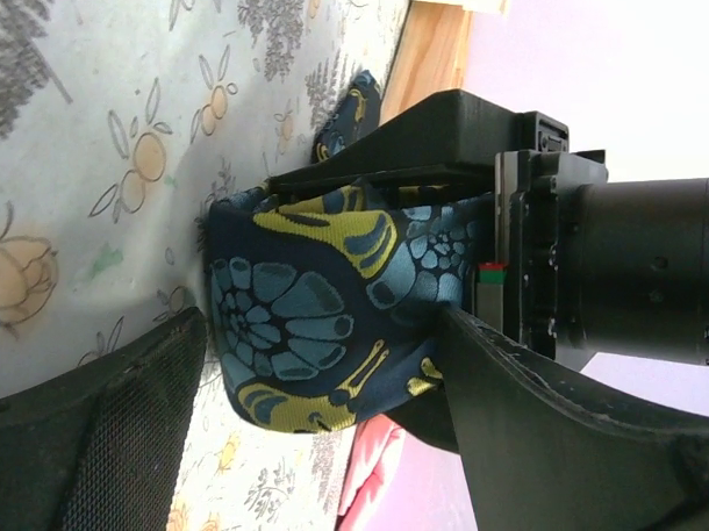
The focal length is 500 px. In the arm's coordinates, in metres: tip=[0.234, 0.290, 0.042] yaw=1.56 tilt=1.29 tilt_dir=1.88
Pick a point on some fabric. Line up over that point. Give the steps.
Fabric: pixel (338, 266)
Spot straight below the gripper: (321, 319)
Gap right in the picture ≈ -0.009 m, ignoring height (the point only appears right of the landing spot because of the viewpoint)
Gap up in the picture ≈ 0.026 m
Picture right, in the arm's axes = (cos(yaw), sin(yaw)) = (cos(1.56), sin(1.56)) = (0.011, 1.000)
Picture up, in the arm's axes = (-sin(yaw), cos(yaw)) = (-1.000, 0.011)
Move = gap right * picture right + gap up * picture up = -0.009 * (0.011, 1.000) + 0.026 * (-1.000, 0.011) = (-0.026, -0.009) m
Target = tip + move = (0.234, 0.290) + (-0.026, -0.009) = (0.208, 0.281) m
Distance to move = sqrt((-0.026)^2 + (-0.009)^2) = 0.028 m
Lined up before the move (within 0.02 m)? 0.028 >= 0.02, so no
